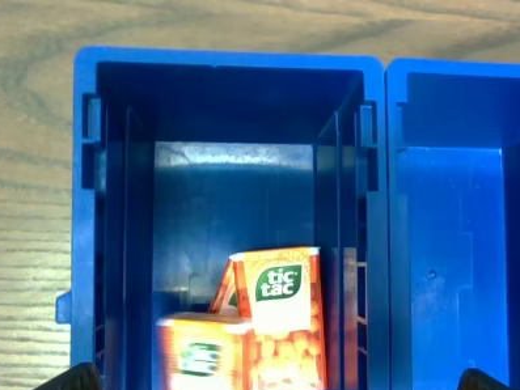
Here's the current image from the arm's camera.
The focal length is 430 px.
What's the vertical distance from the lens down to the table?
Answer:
around 0.212m
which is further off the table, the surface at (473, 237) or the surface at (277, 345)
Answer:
the surface at (277, 345)
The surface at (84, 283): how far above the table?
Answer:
around 0.082m
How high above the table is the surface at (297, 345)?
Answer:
around 0.036m
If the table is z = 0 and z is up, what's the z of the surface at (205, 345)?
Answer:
around 0.038m
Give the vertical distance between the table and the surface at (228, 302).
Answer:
around 0.021m
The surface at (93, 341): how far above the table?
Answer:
around 0.082m
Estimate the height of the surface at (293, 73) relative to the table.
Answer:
around 0.077m
